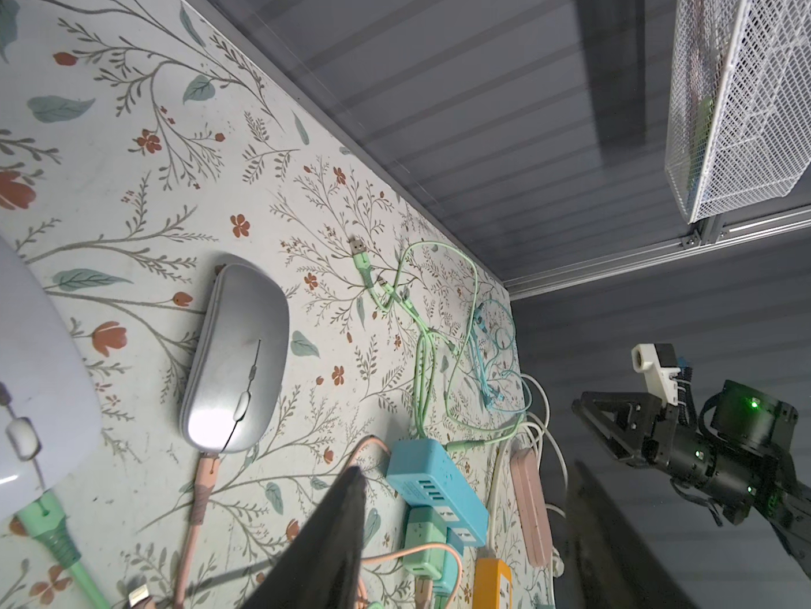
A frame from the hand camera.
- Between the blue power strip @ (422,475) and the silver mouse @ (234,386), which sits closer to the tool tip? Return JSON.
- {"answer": "silver mouse"}
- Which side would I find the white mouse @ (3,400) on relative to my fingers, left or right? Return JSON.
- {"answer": "left"}
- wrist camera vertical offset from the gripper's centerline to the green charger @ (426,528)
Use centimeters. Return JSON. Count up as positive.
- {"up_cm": -28.4}
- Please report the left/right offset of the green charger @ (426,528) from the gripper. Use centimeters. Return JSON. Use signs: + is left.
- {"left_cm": 3.4}
